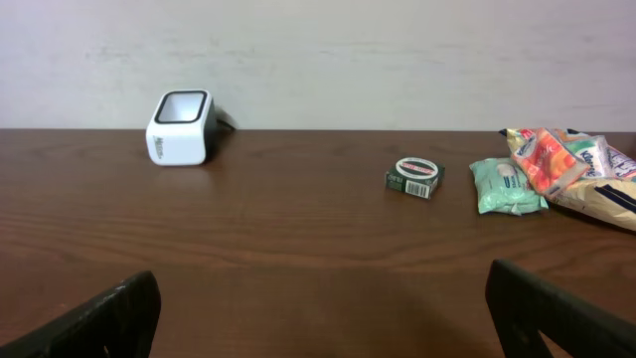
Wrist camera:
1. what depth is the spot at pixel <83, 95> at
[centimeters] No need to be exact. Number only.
62
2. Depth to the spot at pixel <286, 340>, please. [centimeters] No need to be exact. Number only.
26
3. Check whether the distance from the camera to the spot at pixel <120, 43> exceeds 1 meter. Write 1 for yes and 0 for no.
0
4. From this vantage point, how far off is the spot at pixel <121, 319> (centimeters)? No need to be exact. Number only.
8
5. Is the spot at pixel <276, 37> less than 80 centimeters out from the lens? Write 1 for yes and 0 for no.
1
